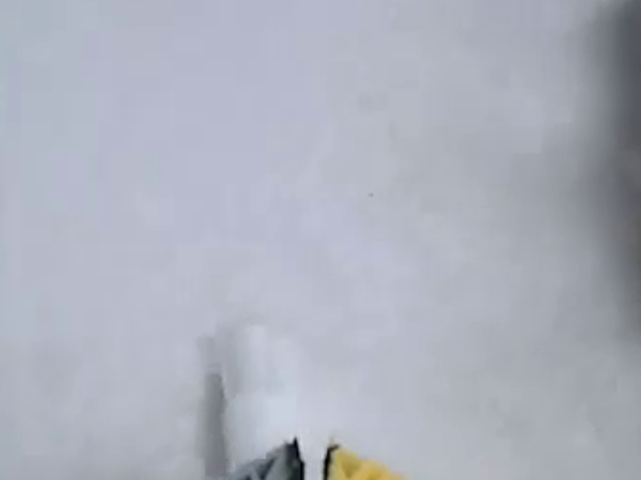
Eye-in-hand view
**Do you think the spot at <255, 108> or the spot at <85, 423> is closer to the camera?**
spot at <85, 423>

**Tell me how far it is between the spot at <557, 308> and the spot at <448, 123>. Give it in mm.**
65

**Does the spot at <557, 308> or the spot at <389, 6> sit farther from the camera?**
spot at <389, 6>

**which one is more distant the spot at <48, 90> or the spot at <404, 192>**
spot at <48, 90>

